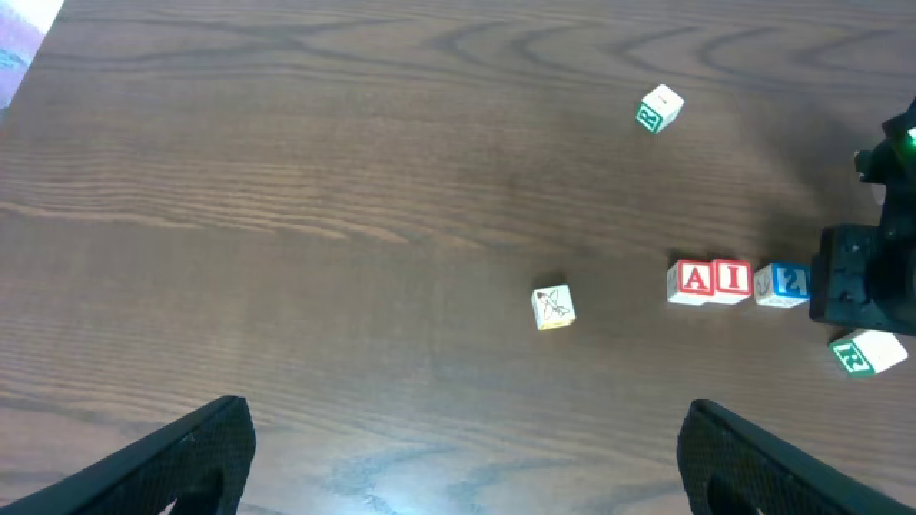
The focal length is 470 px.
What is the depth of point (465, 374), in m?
0.411
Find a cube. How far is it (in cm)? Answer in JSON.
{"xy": [660, 106], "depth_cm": 45.5}
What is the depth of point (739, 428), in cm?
7.8
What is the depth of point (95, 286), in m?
0.466
